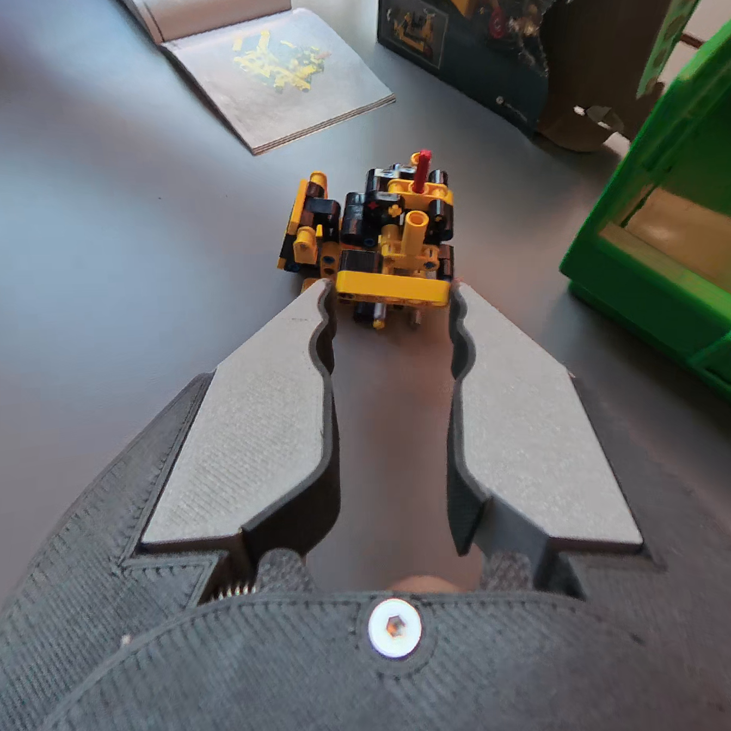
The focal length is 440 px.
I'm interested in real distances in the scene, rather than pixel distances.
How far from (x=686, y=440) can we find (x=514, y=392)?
142 mm

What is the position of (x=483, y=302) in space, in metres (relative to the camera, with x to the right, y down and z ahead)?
(0.033, -0.018, 0.117)

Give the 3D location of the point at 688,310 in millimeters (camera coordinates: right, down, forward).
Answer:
(120, -20, 152)

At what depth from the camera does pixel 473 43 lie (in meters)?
0.243

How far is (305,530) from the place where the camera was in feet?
0.244

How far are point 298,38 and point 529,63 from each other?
151mm

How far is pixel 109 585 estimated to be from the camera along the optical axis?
0.063 metres

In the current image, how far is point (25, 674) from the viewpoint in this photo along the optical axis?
55 mm

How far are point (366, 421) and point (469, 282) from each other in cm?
8.7

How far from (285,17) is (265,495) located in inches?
13.32

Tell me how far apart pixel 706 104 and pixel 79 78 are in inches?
13.30

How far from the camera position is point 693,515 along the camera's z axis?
0.215ft

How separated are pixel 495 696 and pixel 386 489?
12.0 cm

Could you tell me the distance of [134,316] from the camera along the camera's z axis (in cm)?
19.2

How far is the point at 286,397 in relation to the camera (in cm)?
9.0

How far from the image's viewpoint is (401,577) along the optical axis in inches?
6.08

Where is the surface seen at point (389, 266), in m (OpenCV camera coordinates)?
(0.011, -0.039, 0.166)

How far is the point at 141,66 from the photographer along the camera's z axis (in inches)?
10.41
